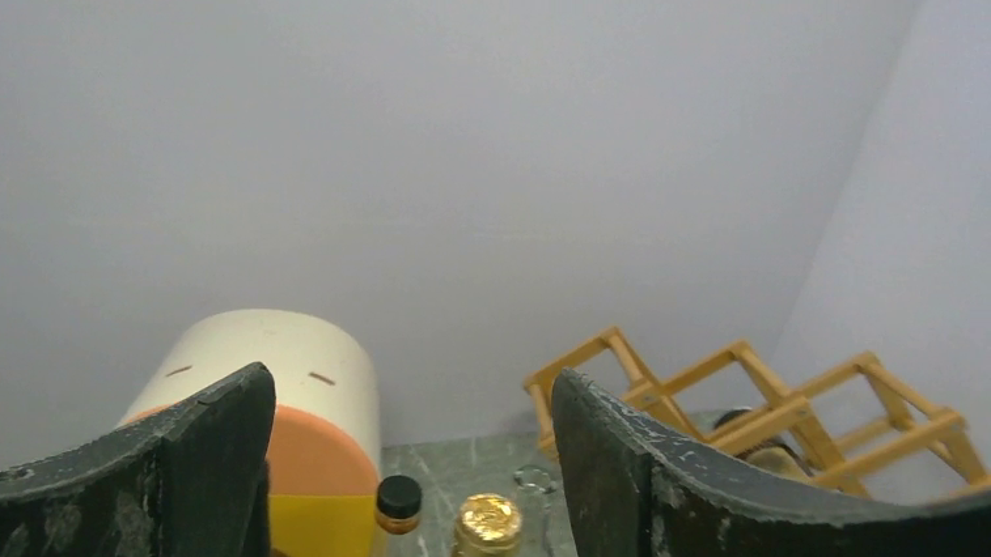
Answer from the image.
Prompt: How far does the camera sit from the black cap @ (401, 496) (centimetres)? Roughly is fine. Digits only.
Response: 34

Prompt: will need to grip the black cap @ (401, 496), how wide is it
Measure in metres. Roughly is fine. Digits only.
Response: 0.03

